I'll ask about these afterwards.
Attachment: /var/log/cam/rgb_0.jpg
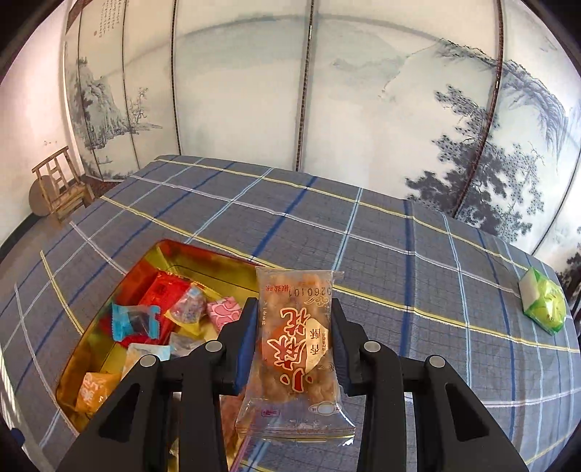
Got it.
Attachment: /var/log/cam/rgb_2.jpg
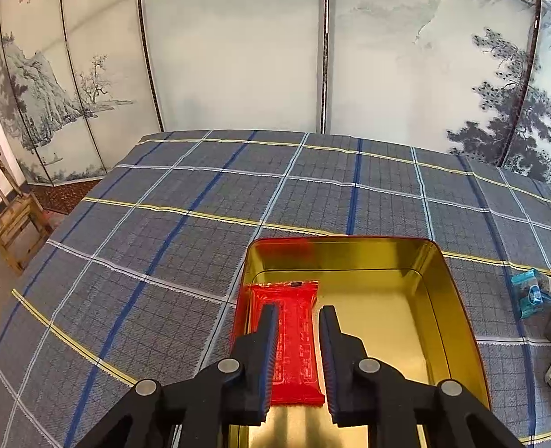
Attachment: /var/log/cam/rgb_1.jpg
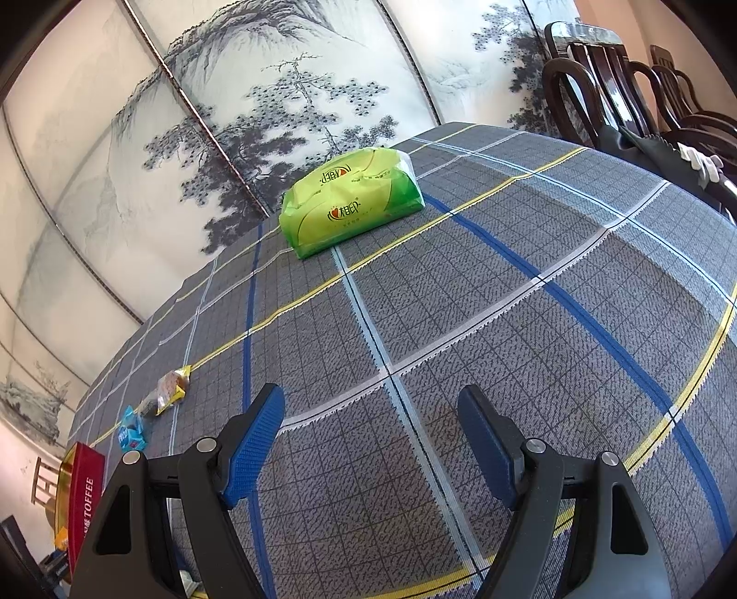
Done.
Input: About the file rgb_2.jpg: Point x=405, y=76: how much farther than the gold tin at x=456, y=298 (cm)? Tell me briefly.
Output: Roughly 32.9 cm farther from the camera.
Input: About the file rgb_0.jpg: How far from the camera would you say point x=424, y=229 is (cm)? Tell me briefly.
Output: Looks like 37.5 cm.
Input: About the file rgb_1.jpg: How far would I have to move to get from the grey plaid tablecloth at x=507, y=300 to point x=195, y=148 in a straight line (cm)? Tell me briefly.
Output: Estimated: 63.0 cm.
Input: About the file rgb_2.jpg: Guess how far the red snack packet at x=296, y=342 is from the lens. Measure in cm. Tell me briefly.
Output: Approximately 20.6 cm.
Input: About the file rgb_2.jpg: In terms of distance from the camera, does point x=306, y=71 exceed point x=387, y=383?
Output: yes
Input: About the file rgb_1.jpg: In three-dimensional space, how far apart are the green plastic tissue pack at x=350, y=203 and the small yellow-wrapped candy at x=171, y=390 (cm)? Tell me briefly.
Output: Approximately 24.0 cm.
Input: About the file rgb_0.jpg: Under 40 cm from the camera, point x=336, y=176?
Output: no
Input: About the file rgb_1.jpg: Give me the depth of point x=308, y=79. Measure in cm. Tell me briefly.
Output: Around 44.4 cm.
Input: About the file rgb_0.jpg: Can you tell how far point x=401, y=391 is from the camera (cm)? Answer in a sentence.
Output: The depth is 5.2 cm.
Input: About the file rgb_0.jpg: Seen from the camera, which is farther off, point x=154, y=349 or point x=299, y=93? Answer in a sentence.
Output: That would be point x=299, y=93.
